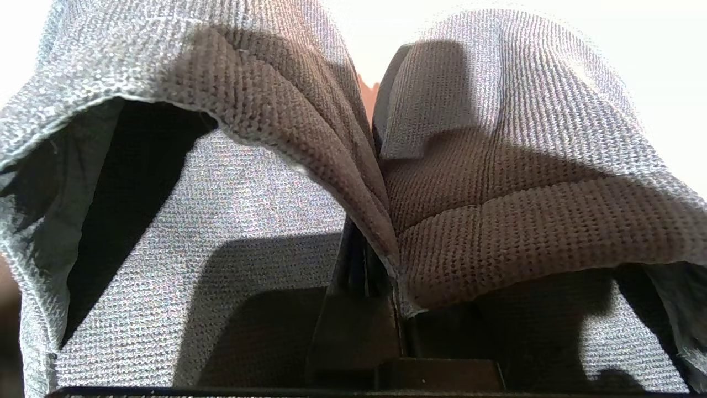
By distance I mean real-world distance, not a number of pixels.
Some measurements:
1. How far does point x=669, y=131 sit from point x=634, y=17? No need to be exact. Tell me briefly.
Measured point to point, point x=634, y=17 and point x=669, y=131 are 12cm apart.
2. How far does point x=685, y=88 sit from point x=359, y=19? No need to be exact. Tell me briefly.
Measured point to point, point x=359, y=19 and point x=685, y=88 are 32cm apart.
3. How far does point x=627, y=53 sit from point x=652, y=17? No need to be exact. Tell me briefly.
Measured point to point, point x=652, y=17 and point x=627, y=53 are 3cm apart.
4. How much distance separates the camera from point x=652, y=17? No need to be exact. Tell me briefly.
The distance between the lens and point x=652, y=17 is 32cm.
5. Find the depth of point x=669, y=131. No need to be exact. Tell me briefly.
Measured from the camera, point x=669, y=131 is 36cm away.
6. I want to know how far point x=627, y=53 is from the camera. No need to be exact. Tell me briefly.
Point x=627, y=53 is at a depth of 34cm.
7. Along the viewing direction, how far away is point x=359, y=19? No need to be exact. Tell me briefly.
The scene depth at point x=359, y=19 is 34cm.
